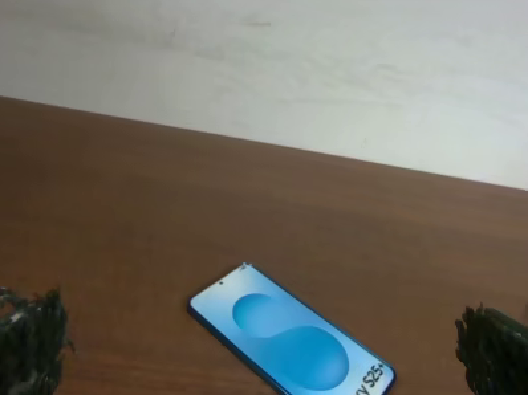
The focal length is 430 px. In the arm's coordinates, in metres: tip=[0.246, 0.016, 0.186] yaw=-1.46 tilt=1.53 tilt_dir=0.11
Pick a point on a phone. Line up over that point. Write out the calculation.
Phone: at (325, 373)
Where the gripper would land: below the picture
Error right in the picture ≈ 0.071 m
Error up in the picture ≈ 0.138 m
Picture right, in the arm's axes = (cos(yaw), sin(yaw)) = (cos(-1.46), sin(-1.46)) = (0.111, -0.994)
Picture up, in the arm's axes = (-sin(yaw), cos(yaw)) = (0.994, 0.111)
Move = error right × picture right + error up × picture up = 0.071 × (0.111, -0.994) + 0.138 × (0.994, 0.111) = (0.145, -0.055) m
Goal = tip + move = (0.246, 0.016) + (0.145, -0.055) = (0.391, -0.039) m
Length of the move = √(0.145² + (-0.055)²) = 0.155 m
Lined up before moving (within 0.02 m)? 0.155 ≥ 0.02, so no
